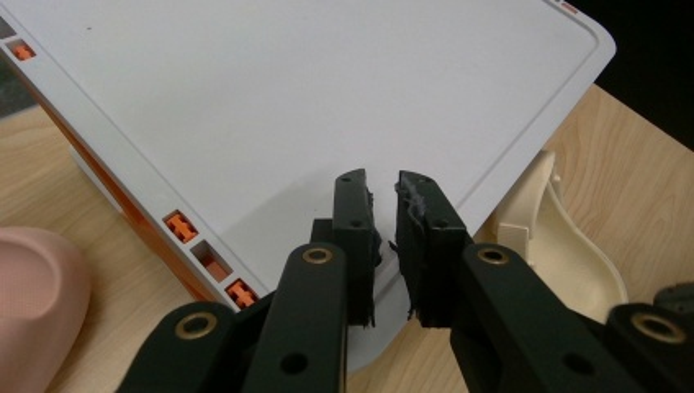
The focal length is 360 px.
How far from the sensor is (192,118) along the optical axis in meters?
0.104

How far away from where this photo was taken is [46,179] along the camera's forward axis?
0.268m

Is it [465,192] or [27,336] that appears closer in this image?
[465,192]

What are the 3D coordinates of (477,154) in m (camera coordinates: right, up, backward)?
(0.050, 0.016, -0.136)

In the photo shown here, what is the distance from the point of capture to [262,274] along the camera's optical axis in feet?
0.285

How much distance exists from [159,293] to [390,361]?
0.169 meters

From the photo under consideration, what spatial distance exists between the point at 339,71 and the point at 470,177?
0.208 feet

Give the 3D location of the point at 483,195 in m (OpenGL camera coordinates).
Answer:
(0.047, 0.000, -0.123)

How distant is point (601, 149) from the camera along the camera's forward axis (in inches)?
16.47

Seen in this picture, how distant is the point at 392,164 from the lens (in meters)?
0.115

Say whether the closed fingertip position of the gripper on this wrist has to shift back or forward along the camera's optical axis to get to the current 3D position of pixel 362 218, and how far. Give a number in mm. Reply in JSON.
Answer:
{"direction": "back", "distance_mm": 35}

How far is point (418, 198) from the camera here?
86 millimetres

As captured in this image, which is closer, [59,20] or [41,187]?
[59,20]

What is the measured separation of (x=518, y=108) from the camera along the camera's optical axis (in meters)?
0.154

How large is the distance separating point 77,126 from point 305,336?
0.101m

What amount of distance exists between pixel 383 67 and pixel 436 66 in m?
0.027

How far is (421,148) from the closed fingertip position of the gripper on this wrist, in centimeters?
2.7

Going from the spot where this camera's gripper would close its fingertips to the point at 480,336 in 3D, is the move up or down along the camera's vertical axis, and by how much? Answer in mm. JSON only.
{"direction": "down", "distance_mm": 25}

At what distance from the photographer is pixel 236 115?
109 millimetres

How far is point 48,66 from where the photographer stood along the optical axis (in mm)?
114

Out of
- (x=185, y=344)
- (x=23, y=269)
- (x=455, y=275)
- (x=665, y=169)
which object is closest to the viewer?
(x=185, y=344)

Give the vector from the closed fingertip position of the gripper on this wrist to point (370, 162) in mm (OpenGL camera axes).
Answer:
(-2, 13, -1)

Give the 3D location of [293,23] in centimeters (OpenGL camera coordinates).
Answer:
(-2.3, 7.4, -15.1)

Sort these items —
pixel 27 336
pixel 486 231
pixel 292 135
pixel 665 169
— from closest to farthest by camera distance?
pixel 292 135 < pixel 27 336 < pixel 486 231 < pixel 665 169

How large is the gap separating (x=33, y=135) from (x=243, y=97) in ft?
0.908

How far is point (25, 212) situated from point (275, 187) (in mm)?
262

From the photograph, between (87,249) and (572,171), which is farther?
(572,171)
